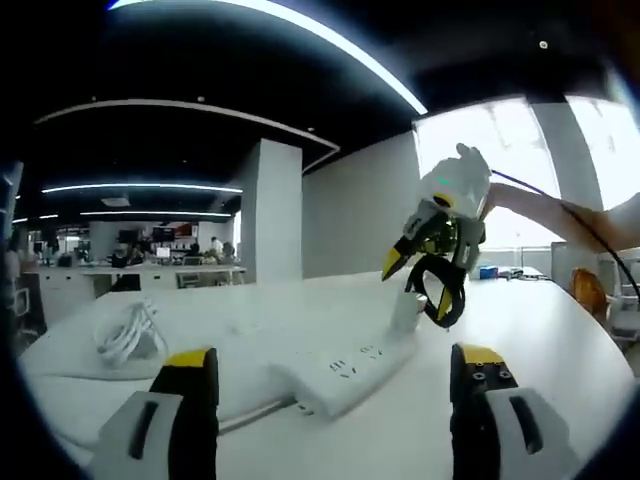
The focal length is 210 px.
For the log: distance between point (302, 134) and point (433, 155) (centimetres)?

179

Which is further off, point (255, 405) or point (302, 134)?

point (302, 134)

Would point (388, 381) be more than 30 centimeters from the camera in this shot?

nope

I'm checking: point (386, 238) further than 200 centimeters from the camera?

yep

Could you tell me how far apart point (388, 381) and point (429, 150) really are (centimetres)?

274

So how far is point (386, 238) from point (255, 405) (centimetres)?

266

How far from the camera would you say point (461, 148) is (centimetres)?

18

